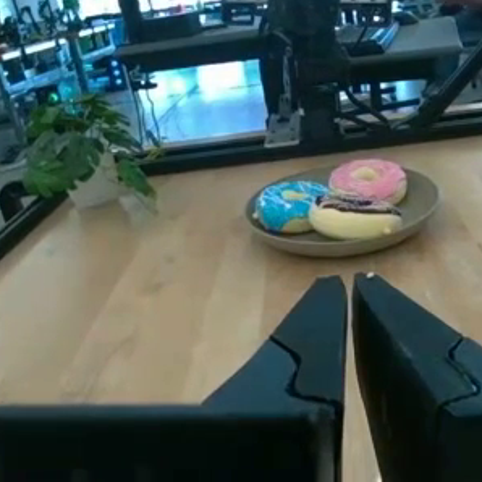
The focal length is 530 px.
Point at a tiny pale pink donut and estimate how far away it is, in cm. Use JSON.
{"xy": [371, 177], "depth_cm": 53.0}
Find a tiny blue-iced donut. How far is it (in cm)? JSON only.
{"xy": [283, 201], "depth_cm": 50.3}
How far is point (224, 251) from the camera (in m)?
0.51
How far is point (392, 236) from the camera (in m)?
0.45
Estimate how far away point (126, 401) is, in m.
0.33
